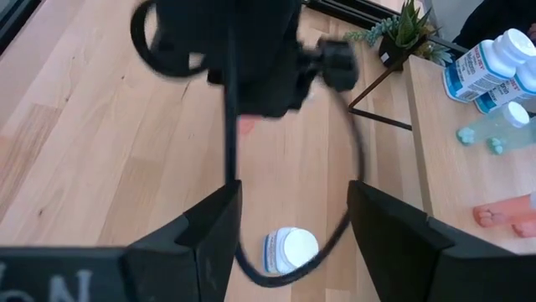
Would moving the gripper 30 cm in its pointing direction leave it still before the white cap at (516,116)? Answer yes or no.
No

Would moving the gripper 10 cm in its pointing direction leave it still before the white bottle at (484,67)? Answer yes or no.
Yes

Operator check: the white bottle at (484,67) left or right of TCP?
Right.

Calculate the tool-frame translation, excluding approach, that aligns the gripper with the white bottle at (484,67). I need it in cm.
It's 24.2 cm right and 3.4 cm up in the gripper's frame.

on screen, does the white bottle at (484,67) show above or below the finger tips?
In the camera image, the white bottle at (484,67) is above the finger tips.

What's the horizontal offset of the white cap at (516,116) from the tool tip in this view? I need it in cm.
Should be 24.3 cm right.

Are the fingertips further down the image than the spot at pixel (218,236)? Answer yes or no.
No.

